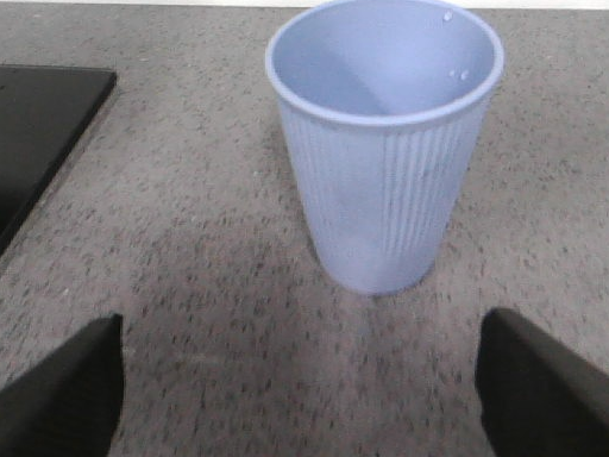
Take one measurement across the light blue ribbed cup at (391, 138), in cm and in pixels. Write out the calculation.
Actual span: about 7.1 cm
Endpoints: (293, 165), (483, 114)
Span in pixels = sqrt((483 - 293)^2 + (165 - 114)^2) = 197 px
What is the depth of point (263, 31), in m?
0.45
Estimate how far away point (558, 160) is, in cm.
32.9
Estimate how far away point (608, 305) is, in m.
0.26
